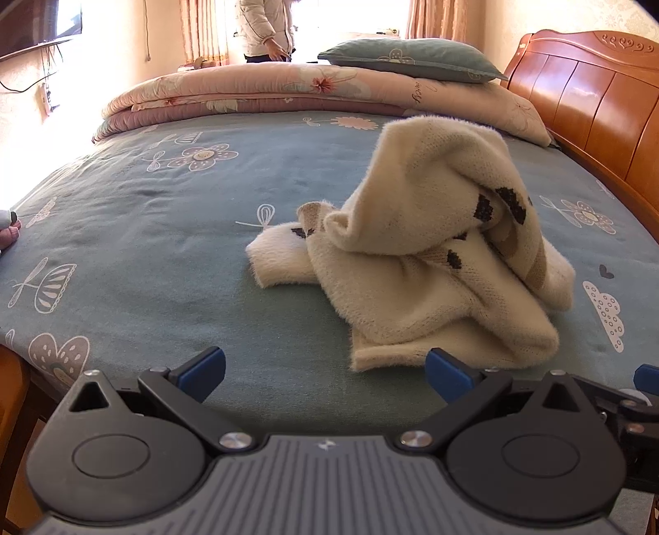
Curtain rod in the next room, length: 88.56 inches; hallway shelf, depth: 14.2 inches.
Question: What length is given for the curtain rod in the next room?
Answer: 88.56 inches

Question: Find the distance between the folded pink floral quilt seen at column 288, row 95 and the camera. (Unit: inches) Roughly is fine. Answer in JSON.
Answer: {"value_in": 37}

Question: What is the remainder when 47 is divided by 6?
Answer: The remainder is 5, since 6 times 7 is 42.

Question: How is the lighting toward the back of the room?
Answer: Bright daylight from the window washes out the back of the room, especially on the left.

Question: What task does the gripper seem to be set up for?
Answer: Handling or folding a garment

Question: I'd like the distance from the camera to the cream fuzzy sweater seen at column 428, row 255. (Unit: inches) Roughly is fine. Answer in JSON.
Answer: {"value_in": 11}

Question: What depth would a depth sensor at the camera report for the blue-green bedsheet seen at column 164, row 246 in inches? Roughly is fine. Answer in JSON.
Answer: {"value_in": 15}

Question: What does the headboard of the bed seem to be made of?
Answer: It seems to be made of polished reddish-brown wood.

